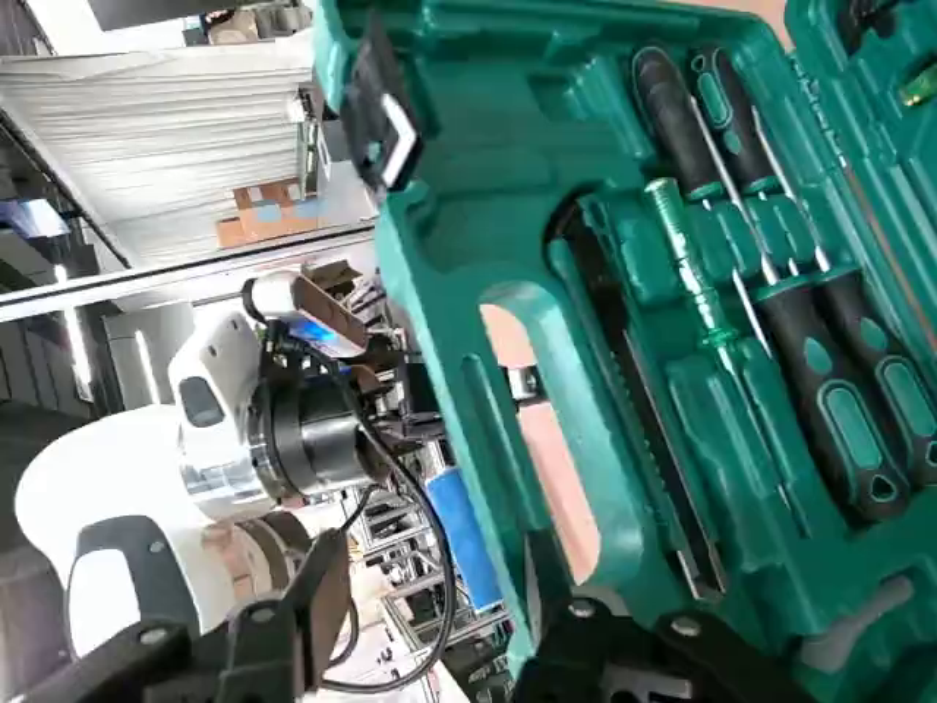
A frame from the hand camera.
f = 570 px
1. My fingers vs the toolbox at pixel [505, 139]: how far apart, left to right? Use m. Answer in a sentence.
The lateral offset of the toolbox from the gripper fingertips is 0.021 metres to the right.
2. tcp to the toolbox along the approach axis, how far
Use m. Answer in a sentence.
Moving straight along its axis, the tool tip reaches the level of the toolbox after 0.054 metres.
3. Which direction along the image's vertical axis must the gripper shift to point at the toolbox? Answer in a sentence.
In the wrist camera image, pointing straight at the toolbox requires the gripper to move up.
